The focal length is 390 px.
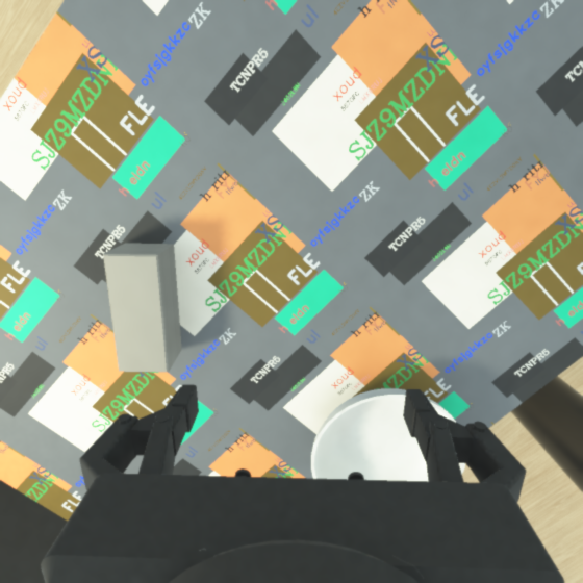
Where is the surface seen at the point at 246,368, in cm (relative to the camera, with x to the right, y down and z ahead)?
(-4.8, 8.1, 40.9)

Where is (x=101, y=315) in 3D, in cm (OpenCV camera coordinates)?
(-19.1, 2.5, 39.0)

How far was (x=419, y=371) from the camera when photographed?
1.346 ft

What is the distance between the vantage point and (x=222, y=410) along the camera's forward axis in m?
0.425

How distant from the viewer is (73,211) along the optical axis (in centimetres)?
35.8

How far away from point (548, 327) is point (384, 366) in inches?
6.67

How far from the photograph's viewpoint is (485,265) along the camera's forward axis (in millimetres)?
375

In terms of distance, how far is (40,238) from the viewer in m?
0.365

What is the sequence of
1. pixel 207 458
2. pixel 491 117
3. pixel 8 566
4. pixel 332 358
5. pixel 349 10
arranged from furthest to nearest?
pixel 8 566
pixel 207 458
pixel 332 358
pixel 491 117
pixel 349 10

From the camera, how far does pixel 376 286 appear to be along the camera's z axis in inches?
15.00

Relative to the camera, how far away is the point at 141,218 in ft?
1.180

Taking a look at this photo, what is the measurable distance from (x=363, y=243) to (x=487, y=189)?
0.120 meters

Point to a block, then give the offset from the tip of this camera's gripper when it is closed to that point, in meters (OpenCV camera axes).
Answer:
(144, 306), offset (-0.131, -0.037, 0.158)

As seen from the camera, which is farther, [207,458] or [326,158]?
[207,458]

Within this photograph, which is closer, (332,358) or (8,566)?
(332,358)

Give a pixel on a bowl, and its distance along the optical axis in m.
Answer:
[370,439], 0.433 m

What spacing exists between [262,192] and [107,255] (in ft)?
0.471

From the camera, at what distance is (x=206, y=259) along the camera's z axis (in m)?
0.372

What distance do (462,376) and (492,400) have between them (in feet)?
0.155
